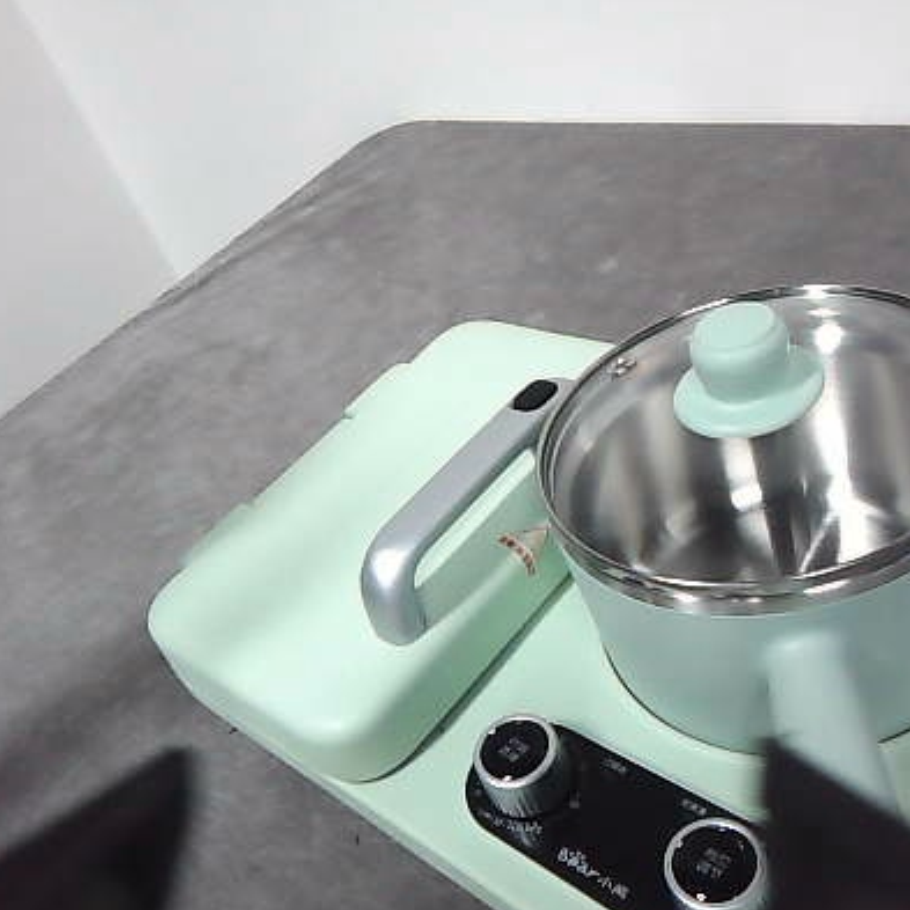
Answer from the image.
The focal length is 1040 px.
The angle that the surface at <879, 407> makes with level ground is 25°.
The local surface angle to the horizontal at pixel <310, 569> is 2°.
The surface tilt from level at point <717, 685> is 88°.
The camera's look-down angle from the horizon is 36°.
